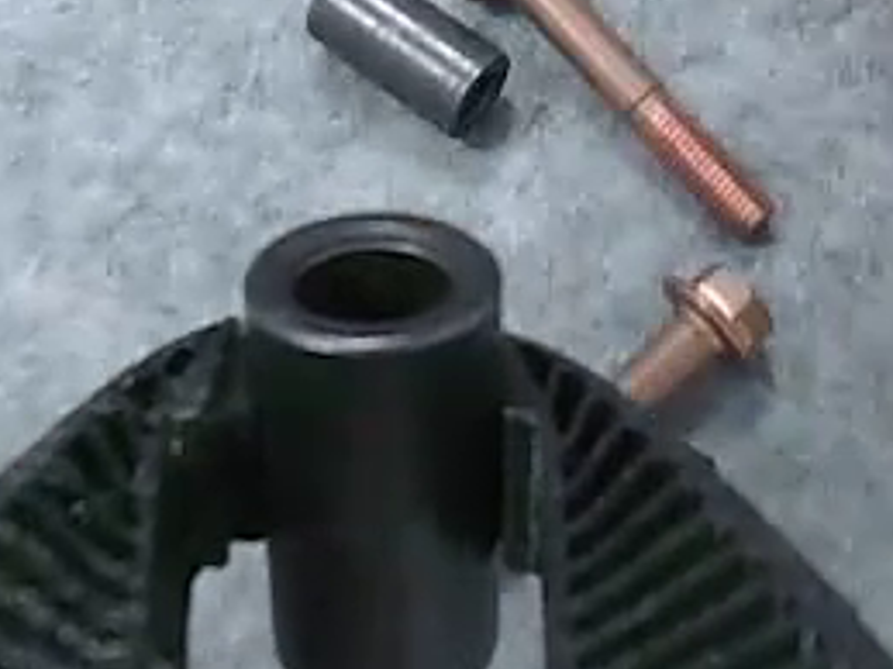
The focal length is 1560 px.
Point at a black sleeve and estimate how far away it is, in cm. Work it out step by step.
Location: (377, 536)
Opposite edges: (244, 461), (506, 466)
Span in the image = sqrt((506 - 244)^2 + (466 - 461)^2) = 262 px
Actual span: about 2.1 cm
Depth = focal length * actual span / span in the image = 1560 * 2.1 / 262 = 12.5 cm
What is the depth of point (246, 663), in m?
0.249
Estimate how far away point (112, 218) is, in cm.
27.7
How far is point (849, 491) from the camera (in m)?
0.249
